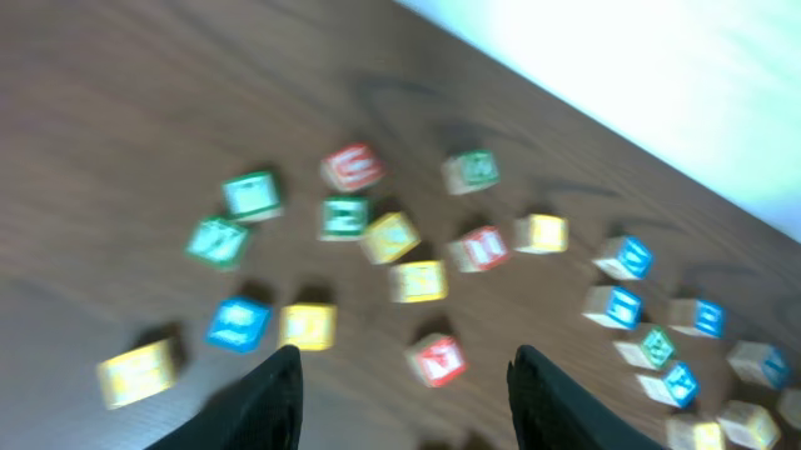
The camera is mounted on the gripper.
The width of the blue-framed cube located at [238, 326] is 3 cm.
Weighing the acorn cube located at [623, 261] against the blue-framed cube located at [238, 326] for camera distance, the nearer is the blue-framed cube.
